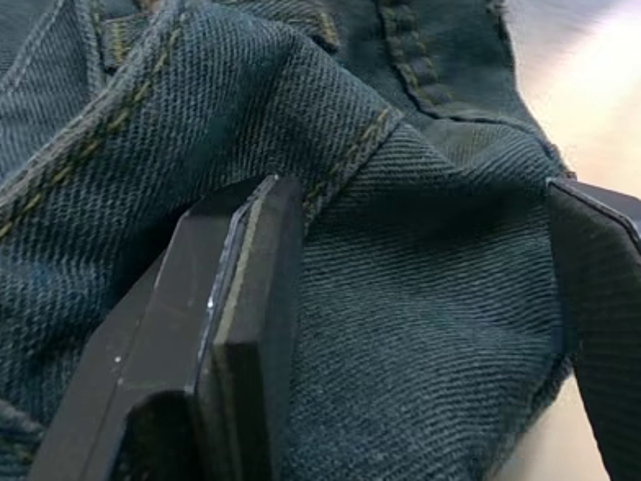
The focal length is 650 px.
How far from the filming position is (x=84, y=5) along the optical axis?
0.394 ft

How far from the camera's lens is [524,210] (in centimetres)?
11.1

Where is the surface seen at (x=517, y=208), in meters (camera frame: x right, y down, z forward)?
(0.035, -0.006, 0.111)

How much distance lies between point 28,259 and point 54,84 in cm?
4.0

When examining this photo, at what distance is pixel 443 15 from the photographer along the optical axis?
160mm

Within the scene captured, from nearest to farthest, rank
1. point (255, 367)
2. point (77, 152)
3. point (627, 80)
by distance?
point (255, 367) → point (77, 152) → point (627, 80)

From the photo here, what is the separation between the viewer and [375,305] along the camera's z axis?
0.335ft

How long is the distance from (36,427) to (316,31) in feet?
0.31

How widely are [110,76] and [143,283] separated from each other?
55 mm

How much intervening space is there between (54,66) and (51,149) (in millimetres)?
34

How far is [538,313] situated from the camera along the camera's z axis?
10.3cm

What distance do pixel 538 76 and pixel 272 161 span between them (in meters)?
0.11

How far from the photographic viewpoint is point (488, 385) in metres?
0.09

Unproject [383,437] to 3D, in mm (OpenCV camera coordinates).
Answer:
(8, 25, 84)

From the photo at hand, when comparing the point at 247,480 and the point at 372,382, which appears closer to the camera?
the point at 247,480

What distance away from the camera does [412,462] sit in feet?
0.27

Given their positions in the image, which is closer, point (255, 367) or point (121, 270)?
point (255, 367)

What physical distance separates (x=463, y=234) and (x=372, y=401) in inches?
1.39

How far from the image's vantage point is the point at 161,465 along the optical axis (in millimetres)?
60

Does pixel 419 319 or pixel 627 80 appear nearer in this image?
pixel 419 319

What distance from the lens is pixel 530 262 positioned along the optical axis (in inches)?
4.25

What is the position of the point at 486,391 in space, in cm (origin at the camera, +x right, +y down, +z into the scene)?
(2.4, 2.1, 9.1)

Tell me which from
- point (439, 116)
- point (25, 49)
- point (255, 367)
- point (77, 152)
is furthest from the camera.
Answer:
point (439, 116)
